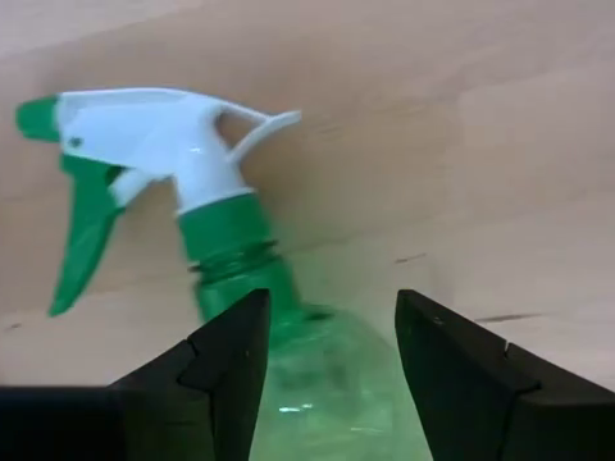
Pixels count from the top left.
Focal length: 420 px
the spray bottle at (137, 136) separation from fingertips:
79 millimetres
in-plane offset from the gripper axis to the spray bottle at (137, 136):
left: 58 millimetres, then up: 40 millimetres
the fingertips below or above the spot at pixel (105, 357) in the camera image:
above
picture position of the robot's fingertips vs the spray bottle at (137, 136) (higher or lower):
lower
